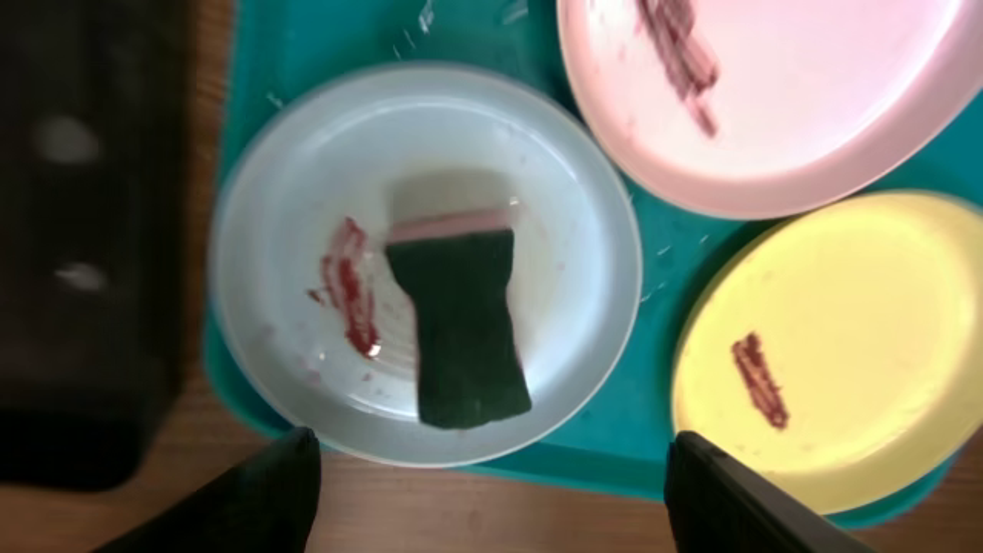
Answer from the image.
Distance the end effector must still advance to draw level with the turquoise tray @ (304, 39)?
approximately 0.152 m
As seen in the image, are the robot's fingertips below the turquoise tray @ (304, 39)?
yes
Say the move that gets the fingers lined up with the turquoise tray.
0.076 m left and 0.071 m up
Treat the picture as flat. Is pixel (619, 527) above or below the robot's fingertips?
below
